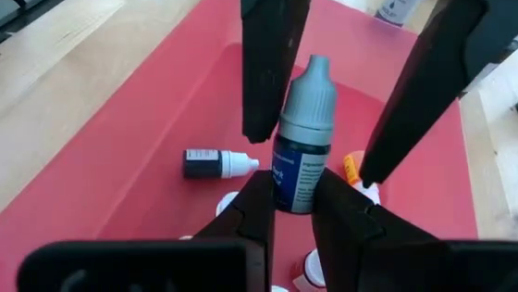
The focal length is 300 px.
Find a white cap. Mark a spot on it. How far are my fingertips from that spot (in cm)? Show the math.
Where the fingertips would meet: at (290, 178), depth ≈ 10.9 cm
White cap: at (309, 110), depth ≈ 8.1 cm
Forward = object depth - fingertip depth = 8.1 - 10.9 = -2.8 cm
Right of the fingertips ≈ 0.2 cm
Down from the fingertips ≈ -2.3 cm
Total distance = √(forward² + right² + down²) = √((-2.8)² + 0.2² + (-2.3)²) = 3.6 cm
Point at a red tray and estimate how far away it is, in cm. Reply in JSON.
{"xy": [109, 191], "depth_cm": 16.6}
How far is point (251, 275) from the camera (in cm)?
3.6
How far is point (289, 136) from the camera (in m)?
0.08
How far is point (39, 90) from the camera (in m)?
0.20
